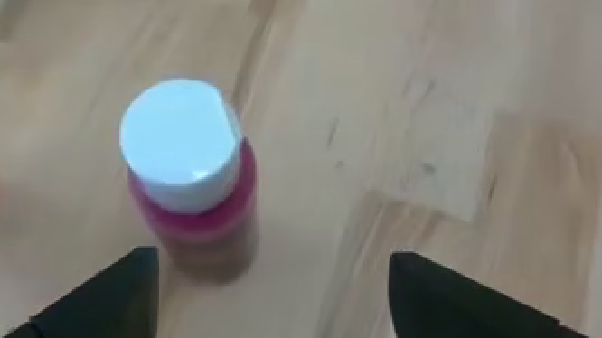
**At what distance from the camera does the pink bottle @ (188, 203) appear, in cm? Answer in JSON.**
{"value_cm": 13.6}

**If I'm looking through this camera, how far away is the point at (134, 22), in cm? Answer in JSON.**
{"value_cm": 25.2}

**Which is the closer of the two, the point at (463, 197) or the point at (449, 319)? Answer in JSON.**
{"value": "point at (449, 319)"}

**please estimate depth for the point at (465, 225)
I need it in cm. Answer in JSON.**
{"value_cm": 22.8}

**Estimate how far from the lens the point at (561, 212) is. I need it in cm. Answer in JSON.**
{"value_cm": 23.2}

